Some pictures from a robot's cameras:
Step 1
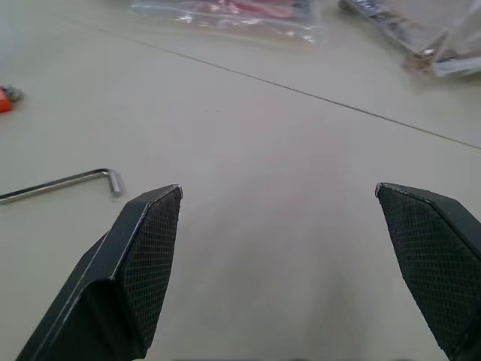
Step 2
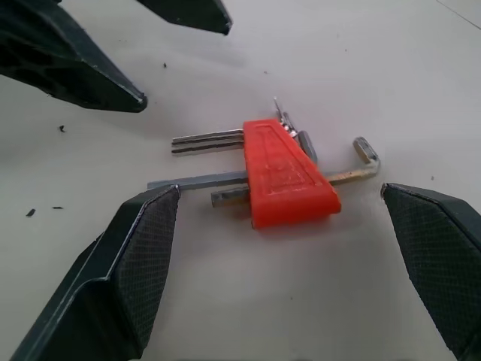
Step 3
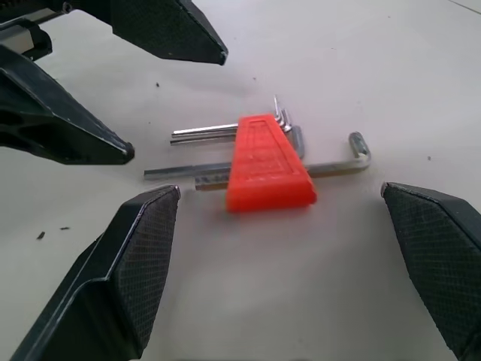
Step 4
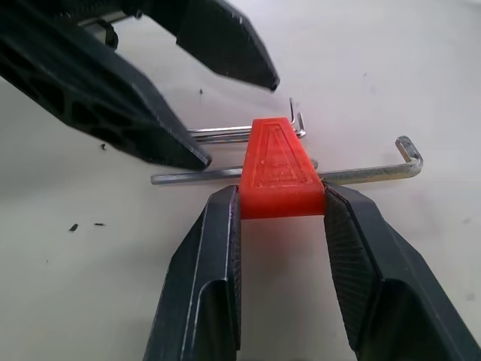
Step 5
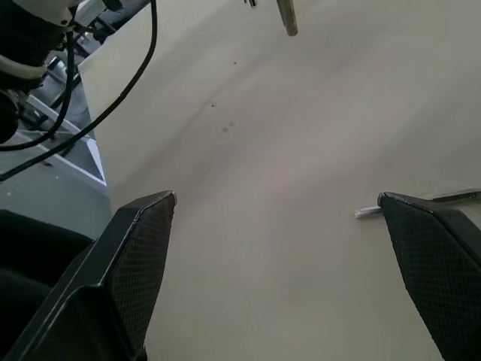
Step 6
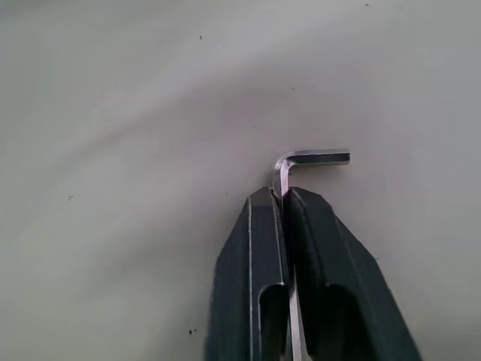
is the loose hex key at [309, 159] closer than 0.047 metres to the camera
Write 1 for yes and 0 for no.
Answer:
0
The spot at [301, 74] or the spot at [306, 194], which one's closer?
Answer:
From the camera's viewpoint, the closer of the spot at [306, 194] and the spot at [301, 74] is the spot at [306, 194].
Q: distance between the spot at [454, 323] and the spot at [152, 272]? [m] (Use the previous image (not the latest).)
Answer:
As the crow flies, the spot at [454, 323] to the spot at [152, 272] is 0.07 metres.
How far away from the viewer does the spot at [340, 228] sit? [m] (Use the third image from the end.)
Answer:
The camera depth at the spot at [340, 228] is 0.08 metres.
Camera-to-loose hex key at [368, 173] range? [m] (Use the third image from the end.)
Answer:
The loose hex key at [368, 173] has a depth from the camera of 0.13 metres.
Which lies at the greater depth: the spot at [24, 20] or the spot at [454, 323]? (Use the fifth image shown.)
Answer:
In terms of distance to the camera, between the spot at [24, 20] and the spot at [454, 323] the larger belongs to the spot at [24, 20].
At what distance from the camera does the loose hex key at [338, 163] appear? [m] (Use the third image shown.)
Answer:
The distance between the lens and the loose hex key at [338, 163] is 0.12 metres.
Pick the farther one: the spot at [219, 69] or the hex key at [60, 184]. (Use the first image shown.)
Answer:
Between the hex key at [60, 184] and the spot at [219, 69], the one that lies farther from the camera is the spot at [219, 69].
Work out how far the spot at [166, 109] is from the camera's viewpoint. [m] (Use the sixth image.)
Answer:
From where the picture was taken, the spot at [166, 109] is about 0.11 metres away.
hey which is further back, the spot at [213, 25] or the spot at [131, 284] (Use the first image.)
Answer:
Between the spot at [131, 284] and the spot at [213, 25], the one that lies farther from the camera is the spot at [213, 25].
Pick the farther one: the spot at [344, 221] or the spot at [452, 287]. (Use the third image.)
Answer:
For the spot at [344, 221] versus the spot at [452, 287], the deeper object is the spot at [344, 221].
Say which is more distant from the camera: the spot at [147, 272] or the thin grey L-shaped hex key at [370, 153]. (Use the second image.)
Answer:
Between the spot at [147, 272] and the thin grey L-shaped hex key at [370, 153], the one lying at greater depth is the thin grey L-shaped hex key at [370, 153].
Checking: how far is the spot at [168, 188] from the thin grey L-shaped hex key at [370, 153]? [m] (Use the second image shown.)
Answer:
Between the spot at [168, 188] and the thin grey L-shaped hex key at [370, 153], the distance is 0.08 metres.
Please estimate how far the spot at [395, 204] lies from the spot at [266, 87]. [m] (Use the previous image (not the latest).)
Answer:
The segment joining the spot at [395, 204] and the spot at [266, 87] has a length of 0.20 metres.
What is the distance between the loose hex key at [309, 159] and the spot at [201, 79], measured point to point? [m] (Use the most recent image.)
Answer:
distance from the loose hex key at [309, 159] to the spot at [201, 79] is roughly 0.05 metres
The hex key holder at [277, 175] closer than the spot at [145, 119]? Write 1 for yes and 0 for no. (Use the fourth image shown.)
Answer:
0
